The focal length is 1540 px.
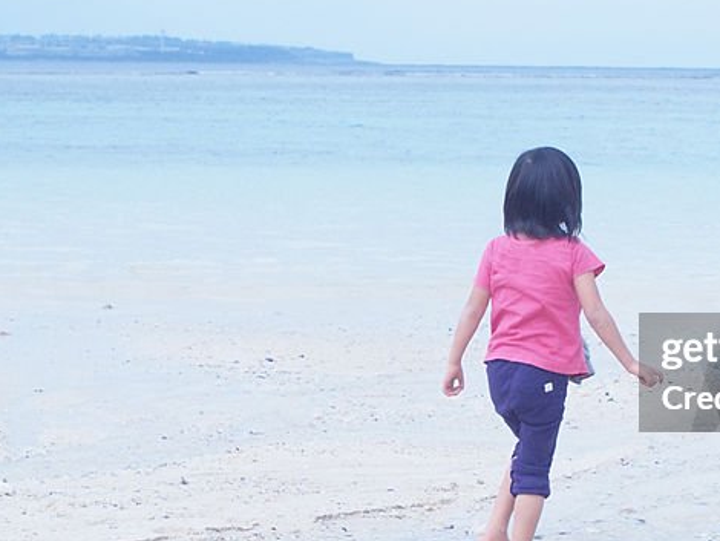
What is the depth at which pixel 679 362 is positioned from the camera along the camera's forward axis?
1018 cm

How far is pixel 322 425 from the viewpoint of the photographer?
848 cm

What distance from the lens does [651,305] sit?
13.1 m

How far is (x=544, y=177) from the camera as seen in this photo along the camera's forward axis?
535 centimetres

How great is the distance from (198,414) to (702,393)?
9.48 feet

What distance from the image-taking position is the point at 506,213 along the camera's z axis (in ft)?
18.4

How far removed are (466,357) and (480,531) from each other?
3989 millimetres

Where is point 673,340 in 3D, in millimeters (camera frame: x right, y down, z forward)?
(2326, 528, 11363)

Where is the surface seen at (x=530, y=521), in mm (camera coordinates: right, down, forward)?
(615, 902, 5569)

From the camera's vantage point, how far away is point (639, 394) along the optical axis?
9.02m

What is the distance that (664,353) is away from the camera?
1079cm

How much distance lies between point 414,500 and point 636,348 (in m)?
4.61

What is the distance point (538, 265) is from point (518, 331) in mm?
254

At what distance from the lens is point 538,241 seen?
548 cm

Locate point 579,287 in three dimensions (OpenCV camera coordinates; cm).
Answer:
(78, 6, 541)

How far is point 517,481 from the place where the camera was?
18.6 feet

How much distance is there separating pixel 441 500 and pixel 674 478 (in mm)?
1184
